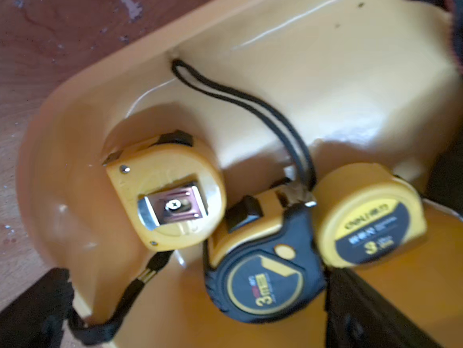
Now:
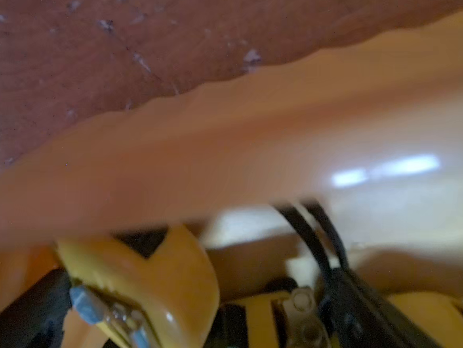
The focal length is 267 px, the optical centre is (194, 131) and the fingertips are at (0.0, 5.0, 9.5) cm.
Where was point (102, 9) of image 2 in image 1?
[120, 29]
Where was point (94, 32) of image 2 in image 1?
[117, 44]
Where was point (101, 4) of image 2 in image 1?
[119, 27]
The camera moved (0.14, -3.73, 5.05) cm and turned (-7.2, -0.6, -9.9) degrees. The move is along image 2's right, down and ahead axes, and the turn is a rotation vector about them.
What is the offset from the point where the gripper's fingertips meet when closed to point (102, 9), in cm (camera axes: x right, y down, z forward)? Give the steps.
Match in image 1: (120, 29)
Lens distortion: small
Without the rotation = (120, 29) rotated by (7.2, 0.6, 9.9) degrees = (141, -23)
Parallax in x = 141 - 102 = 39 px
Pixels from centre = 141 - 194 = -53 px
Depth = (focal length × move right - pixels from centre × move ahead) / parallax = (267 × 0.14 - (-53) × 5.05) / 39 = (37.38 - (-267.65)) / 39 = 305.03 / 39 = 7.8 cm
Right of the camera ≈ -2.7 cm
Down from the camera ≈ -3.3 cm
From the fingertips = (right, down, depth) - fingertips = (-2.7, -3.3, 7.8) - (0.0, 5.0, 9.5) = (-2.7, -8.3, -1.7) cm
Would the fingertips close on that exact spot? no
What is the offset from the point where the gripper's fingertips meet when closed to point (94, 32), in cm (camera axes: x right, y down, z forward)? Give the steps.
Match in image 1: (117, 44)
Lens distortion: small
Without the rotation = (117, 44) rotated by (7.2, 0.6, 9.9) degrees = (136, -7)
Parallax in x = 136 - 94 = 42 px
Pixels from centre = 136 - 194 = -58 px
Depth = (focal length × move right - pixels from centre × move ahead) / parallax = (267 × 0.14 - (-58) × 5.05) / 42 = (37.38 - (-292.9)) / 42 = 330.28 / 42 = 7.9 cm
Right of the camera ≈ -2.9 cm
Down from the camera ≈ -2.7 cm
From the fingertips = (right, down, depth) - fingertips = (-2.9, -2.7, 7.9) - (0.0, 5.0, 9.5) = (-2.9, -7.7, -1.6) cm
Would the fingertips close on that exact spot? no
